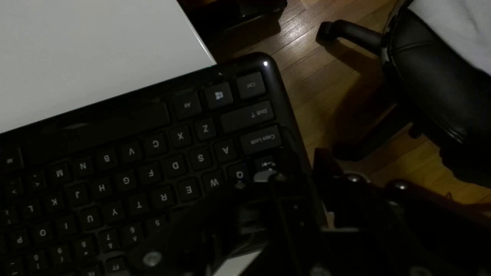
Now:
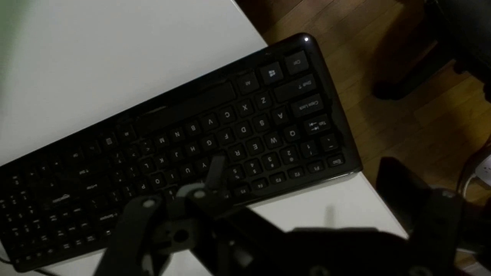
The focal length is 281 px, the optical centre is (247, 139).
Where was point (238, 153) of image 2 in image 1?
[164, 197]
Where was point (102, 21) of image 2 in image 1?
[7, 13]
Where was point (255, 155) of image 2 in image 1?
[187, 202]
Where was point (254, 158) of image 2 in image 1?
[185, 206]
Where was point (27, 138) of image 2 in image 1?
out of view
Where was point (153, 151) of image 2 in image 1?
[44, 187]
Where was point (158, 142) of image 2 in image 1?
[53, 176]
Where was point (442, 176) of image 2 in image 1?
hidden
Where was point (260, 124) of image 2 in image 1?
[198, 159]
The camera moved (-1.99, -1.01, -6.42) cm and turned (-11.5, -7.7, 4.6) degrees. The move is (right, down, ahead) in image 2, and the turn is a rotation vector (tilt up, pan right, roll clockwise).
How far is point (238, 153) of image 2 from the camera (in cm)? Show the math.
Same point in image 1: (164, 197)
Lens distortion: small
With the camera's turn undone = (164, 197) rotated by (11.5, 7.7, -4.6) degrees = (208, 144)
Parallax in x = 208 − 238 = -30 px
Pixels from centre = 208 − 247 = -39 px
Depth = (focal length × move right − pixels from centre × move ahead) ÷ parallax = (281 × (-1.99) − (-39) × (-6.42)) ÷ (-30) = (-559.19 − 250.38) ÷ (-30) = -809.57 ÷ (-30) = 27.0 cm
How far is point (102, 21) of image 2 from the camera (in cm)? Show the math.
Same point in image 1: (7, 13)
Lens distortion: small
With the camera's turn undone = (7, 13) rotated by (11.5, 7.7, -4.6) degrees = (34, -25)
Parallax in x = 34 − 102 = -68 px
Pixels from centre = 34 − 247 = -213 px
Depth = (focal length × move right − pixels from centre × move ahead) ÷ parallax = (281 × (-1.99) − (-213) × (-6.42)) ÷ (-68) = (-559.19 − 1367.46) ÷ (-68) = -1926.65 ÷ (-68) = 28.3 cm
